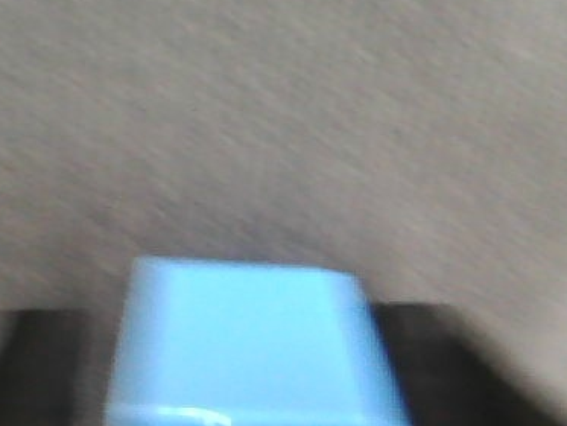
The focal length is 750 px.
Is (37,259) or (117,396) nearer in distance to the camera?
(117,396)

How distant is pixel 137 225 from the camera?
118 millimetres

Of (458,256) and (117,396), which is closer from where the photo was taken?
(117,396)

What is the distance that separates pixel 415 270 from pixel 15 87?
0.225 feet

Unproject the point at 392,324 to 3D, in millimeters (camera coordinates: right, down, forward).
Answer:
(15, 16, 112)

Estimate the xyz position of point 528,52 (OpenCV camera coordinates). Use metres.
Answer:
(0.035, -0.023, 0.111)

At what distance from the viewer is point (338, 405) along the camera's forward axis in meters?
0.087

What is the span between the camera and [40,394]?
9.1 cm

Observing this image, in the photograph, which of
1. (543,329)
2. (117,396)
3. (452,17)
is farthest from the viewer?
(543,329)

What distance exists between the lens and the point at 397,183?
0.118 m

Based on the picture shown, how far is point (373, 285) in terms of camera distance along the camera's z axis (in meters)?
0.126

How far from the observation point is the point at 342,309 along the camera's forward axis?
106 millimetres

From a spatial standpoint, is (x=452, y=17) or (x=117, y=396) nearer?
(x=117, y=396)

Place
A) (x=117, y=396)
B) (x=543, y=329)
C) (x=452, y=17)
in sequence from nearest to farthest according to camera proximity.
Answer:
(x=117, y=396) < (x=452, y=17) < (x=543, y=329)

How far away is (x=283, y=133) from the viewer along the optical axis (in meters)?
0.113

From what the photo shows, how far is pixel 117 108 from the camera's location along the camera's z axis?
0.110 meters

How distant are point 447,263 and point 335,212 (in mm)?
20

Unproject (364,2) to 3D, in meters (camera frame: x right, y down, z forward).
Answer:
(0.011, -0.030, 0.106)

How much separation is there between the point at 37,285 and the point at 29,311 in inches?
0.51

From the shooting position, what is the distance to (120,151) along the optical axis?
0.370 feet

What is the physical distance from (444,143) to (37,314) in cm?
6.5

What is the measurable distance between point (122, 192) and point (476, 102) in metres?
0.055
